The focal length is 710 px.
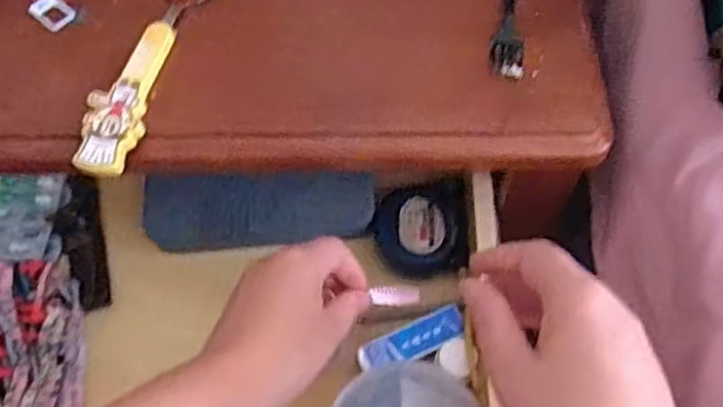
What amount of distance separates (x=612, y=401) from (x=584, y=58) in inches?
9.21

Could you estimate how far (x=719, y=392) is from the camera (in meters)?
0.40

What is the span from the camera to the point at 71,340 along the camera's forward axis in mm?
490

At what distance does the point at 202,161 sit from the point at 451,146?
0.451ft

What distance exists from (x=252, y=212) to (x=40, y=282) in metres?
0.14

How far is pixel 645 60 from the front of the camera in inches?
17.68

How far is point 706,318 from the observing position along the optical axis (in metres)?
0.40

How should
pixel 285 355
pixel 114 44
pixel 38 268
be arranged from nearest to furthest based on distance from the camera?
1. pixel 285 355
2. pixel 114 44
3. pixel 38 268

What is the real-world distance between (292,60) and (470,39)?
0.11 meters

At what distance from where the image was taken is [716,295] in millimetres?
395

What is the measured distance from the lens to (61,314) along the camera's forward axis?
1.503 feet

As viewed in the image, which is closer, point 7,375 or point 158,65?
point 158,65

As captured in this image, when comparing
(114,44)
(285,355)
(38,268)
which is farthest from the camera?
(38,268)

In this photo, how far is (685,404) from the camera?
0.42 metres

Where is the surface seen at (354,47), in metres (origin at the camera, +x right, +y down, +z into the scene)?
(-0.004, -0.092, 0.414)

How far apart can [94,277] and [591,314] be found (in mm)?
368

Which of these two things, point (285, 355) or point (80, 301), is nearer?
point (285, 355)

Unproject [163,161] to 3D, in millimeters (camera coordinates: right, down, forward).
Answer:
(-106, -23, 394)

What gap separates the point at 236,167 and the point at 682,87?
28.0 cm

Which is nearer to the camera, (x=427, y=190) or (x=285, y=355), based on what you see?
(x=285, y=355)

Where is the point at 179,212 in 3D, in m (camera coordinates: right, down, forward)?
(-0.122, 0.006, 0.495)

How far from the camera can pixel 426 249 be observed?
1.615 ft

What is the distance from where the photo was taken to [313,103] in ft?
1.31
